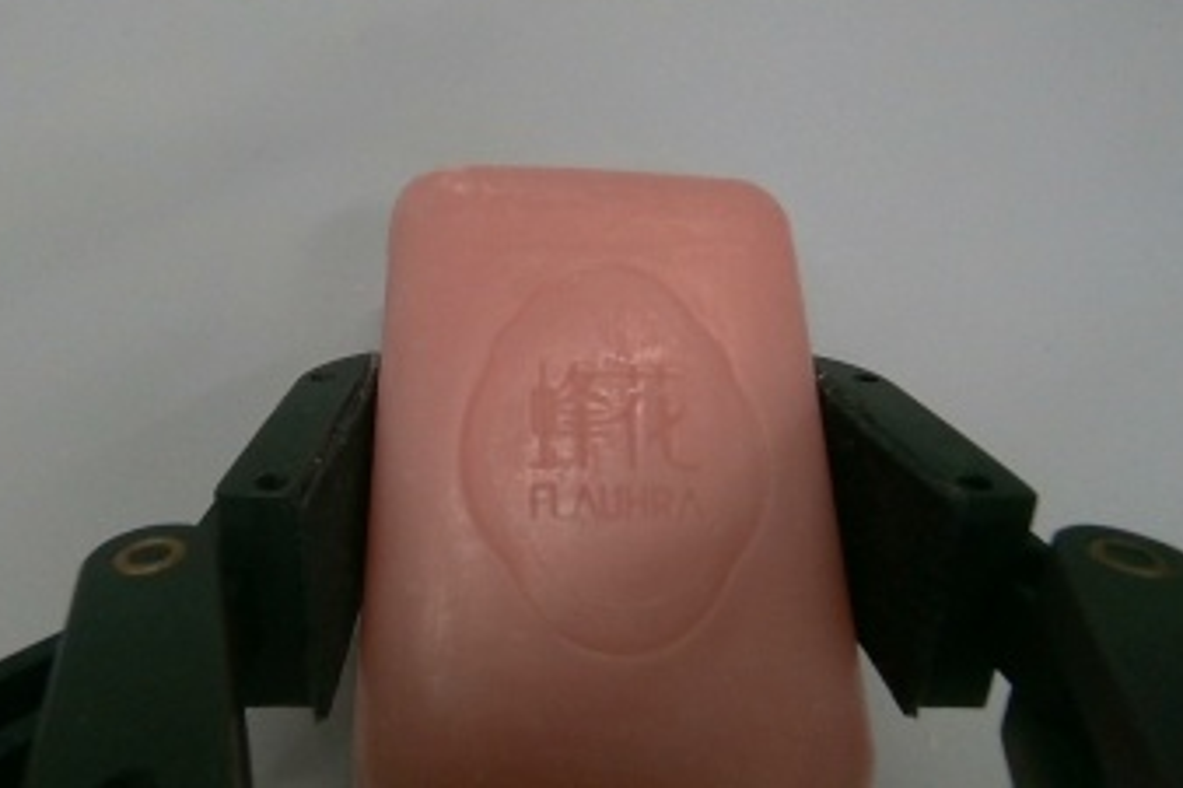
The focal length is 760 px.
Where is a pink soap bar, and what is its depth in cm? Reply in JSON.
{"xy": [610, 635], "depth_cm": 6.7}
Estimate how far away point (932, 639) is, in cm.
6.7
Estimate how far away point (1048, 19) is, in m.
0.150
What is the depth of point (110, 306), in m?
0.114
